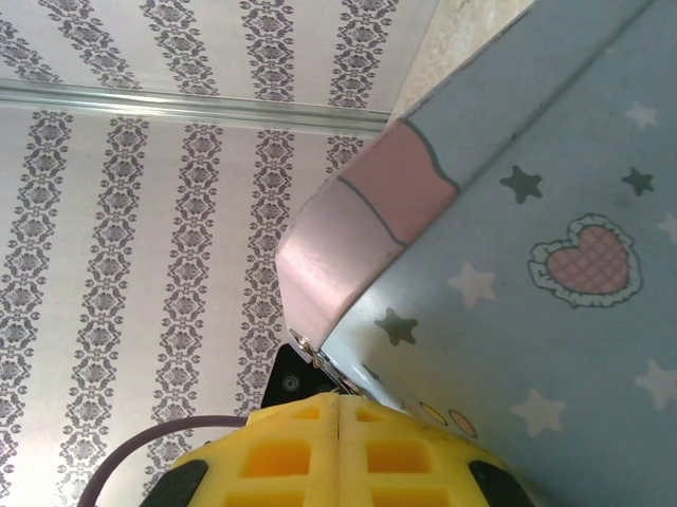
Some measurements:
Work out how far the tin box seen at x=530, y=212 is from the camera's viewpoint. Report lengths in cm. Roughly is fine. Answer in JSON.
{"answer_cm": 7}
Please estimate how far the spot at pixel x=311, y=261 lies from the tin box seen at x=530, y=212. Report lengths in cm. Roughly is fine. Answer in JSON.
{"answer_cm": 4}
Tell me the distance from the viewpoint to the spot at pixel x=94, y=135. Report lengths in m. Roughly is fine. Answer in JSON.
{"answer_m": 0.75}
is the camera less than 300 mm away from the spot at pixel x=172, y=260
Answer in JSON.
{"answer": false}
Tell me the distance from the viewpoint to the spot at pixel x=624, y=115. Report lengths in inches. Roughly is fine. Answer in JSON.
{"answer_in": 3}
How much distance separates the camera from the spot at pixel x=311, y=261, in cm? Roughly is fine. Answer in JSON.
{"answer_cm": 7}
